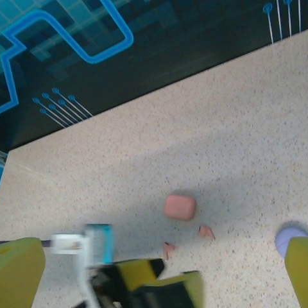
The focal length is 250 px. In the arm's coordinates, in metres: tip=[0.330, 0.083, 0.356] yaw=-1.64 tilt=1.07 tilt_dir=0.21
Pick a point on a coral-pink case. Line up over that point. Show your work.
Coral-pink case: at (180, 206)
Where the gripper would land: (272, 291)
Gap right in the picture: about -0.127 m
Gap up in the picture: about 0.140 m
Picture right, in the arm's axes = (cos(yaw), sin(yaw)) = (cos(-1.64), sin(-1.64)) = (-0.069, -0.998)
Picture up, in the arm's axes = (-sin(yaw), cos(yaw)) = (0.998, -0.069)
Move = gap right * picture right + gap up * picture up = -0.127 * (-0.069, -0.998) + 0.140 * (0.998, -0.069) = (0.148, 0.117) m
Goal = tip + move = (0.330, 0.083) + (0.148, 0.117) = (0.478, 0.200) m
Length of the move = sqrt(0.148^2 + 0.117^2) = 0.189 m
Already lined up (within 0.02 m)? 0.189 >= 0.02, so no
